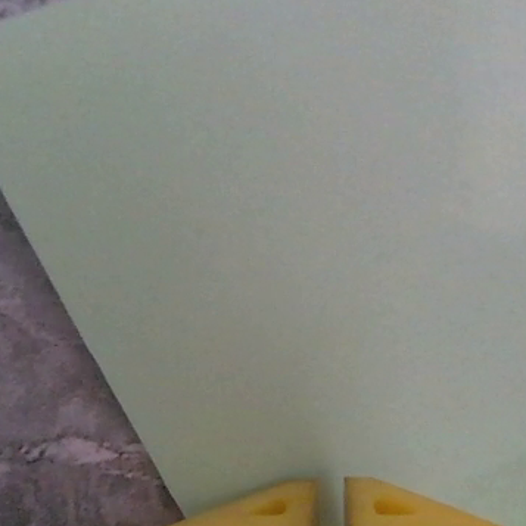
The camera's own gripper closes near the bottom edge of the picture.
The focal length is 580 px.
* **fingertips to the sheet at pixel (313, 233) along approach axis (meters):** 0.016
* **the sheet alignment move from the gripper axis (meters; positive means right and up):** -0.003, 0.041
